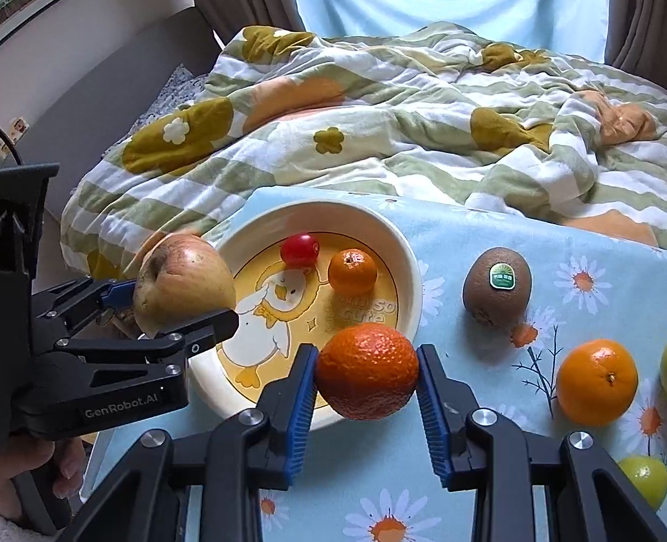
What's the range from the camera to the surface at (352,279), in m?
0.244 m

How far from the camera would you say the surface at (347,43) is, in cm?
100.8 cm

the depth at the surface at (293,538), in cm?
17.8 cm

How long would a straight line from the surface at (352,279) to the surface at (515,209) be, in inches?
12.2 in

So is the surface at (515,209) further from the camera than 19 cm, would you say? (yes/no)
yes

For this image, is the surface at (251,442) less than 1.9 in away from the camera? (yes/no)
no

